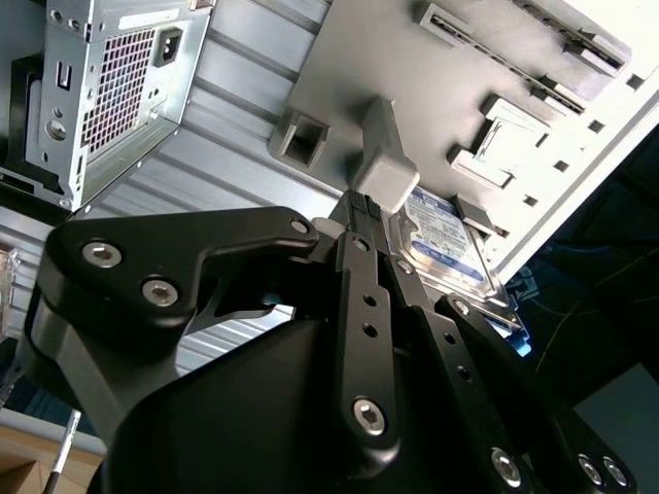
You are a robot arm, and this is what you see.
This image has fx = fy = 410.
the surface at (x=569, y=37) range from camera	28.7 centimeters
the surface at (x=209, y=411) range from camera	6.1 centimeters
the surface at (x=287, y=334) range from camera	8.4 centimeters
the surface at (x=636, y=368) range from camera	153.8 centimeters
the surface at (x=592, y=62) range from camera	28.5 centimeters
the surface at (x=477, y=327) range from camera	11.3 centimeters
